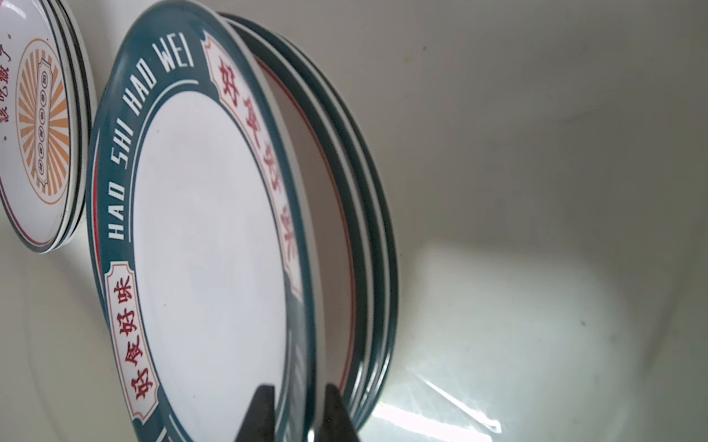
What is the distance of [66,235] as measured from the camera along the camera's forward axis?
234mm

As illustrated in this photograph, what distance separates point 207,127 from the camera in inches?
5.18

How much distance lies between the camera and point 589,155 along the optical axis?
0.328ft

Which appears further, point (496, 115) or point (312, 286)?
point (496, 115)

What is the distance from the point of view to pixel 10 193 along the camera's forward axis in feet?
0.90

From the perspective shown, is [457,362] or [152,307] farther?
[152,307]

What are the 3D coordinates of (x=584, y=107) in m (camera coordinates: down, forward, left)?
(-0.026, 0.098, -0.054)

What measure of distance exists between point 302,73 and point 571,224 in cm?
7.9

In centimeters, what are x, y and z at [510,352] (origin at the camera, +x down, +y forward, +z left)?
(3.4, 11.8, -4.3)

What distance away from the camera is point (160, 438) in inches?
6.59

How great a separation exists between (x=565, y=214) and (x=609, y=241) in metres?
0.01

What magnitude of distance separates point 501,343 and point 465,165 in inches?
1.92

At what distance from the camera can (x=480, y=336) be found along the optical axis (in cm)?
12.1

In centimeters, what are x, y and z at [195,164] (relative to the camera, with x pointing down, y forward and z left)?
(-2.1, 14.2, 6.4)

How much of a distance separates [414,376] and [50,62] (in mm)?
283

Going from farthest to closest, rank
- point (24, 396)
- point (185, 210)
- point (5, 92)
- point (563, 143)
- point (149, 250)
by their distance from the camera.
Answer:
point (5, 92) → point (24, 396) → point (149, 250) → point (185, 210) → point (563, 143)

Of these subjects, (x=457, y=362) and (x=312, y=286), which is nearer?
(x=312, y=286)

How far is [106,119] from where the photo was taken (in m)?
0.17

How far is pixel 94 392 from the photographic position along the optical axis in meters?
0.25

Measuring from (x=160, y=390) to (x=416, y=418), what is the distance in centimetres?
12.1

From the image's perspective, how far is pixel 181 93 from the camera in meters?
0.13

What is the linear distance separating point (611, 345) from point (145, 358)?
190mm

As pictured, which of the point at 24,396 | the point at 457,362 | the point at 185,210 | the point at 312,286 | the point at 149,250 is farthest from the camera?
the point at 24,396
